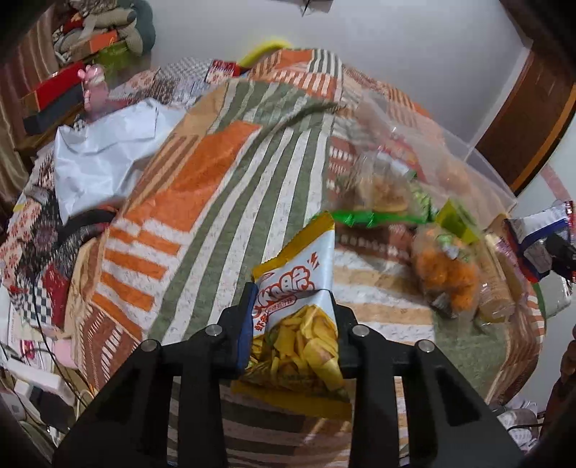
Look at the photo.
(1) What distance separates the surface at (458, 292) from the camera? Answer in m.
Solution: The surface at (458, 292) sits about 0.113 m away.
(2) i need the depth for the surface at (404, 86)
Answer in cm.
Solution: Somewhere near 128.7 cm.
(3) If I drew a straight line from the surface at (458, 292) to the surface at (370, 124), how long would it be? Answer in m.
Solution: I'd say 0.193 m.
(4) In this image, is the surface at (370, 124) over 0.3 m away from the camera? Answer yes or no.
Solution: no
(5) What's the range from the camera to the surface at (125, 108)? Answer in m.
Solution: It's about 0.422 m away.
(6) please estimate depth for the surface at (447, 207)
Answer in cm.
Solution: The depth is 15.9 cm.
